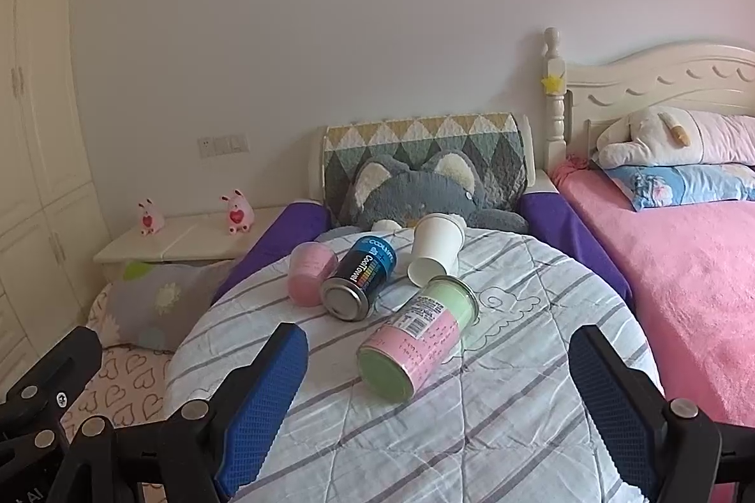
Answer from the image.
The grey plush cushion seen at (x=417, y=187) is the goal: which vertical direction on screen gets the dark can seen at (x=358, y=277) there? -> up
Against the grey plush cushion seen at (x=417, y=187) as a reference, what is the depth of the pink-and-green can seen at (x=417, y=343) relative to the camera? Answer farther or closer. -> closer
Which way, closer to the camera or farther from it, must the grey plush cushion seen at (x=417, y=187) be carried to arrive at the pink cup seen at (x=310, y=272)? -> closer
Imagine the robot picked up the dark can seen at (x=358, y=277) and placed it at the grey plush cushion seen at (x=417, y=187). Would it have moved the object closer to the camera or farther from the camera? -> farther
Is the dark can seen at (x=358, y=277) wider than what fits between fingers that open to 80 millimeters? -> no
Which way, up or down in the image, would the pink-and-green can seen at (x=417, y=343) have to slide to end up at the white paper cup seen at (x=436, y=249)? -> up
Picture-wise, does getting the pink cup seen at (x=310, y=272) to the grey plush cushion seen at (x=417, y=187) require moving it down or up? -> up
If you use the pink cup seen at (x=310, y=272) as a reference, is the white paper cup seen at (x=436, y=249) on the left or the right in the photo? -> right
